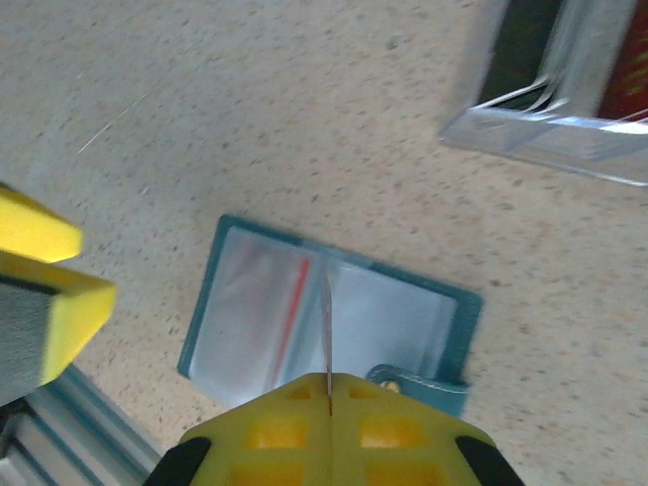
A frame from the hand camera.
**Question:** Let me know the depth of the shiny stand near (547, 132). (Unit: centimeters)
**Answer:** 15.2

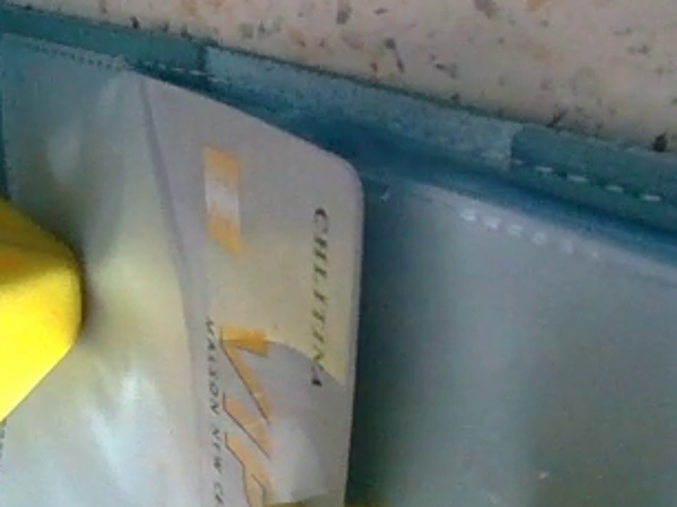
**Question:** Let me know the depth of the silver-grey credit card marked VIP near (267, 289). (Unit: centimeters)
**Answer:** 9.6

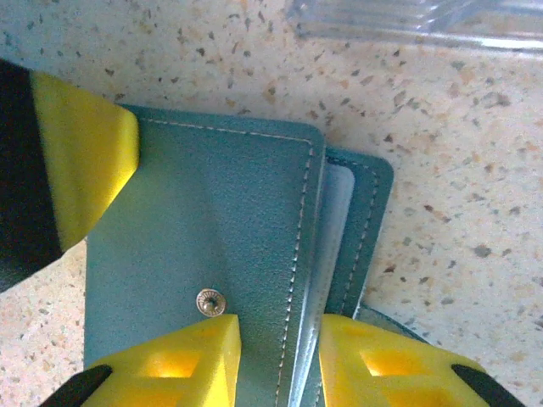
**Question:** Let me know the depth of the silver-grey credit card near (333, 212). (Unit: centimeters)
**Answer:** 8.2

